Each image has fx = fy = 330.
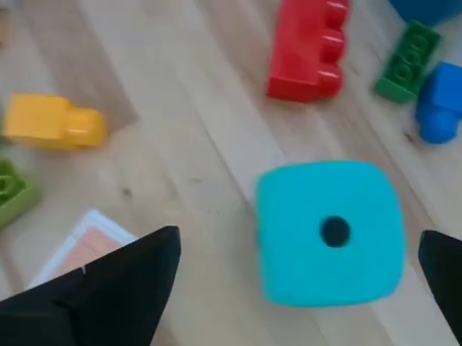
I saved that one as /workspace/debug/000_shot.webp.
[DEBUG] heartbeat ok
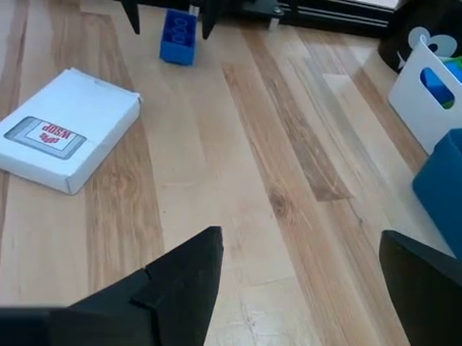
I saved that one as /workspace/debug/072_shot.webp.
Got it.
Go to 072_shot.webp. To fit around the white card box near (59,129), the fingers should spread 0.066 m.
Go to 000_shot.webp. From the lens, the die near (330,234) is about 0.178 m away.
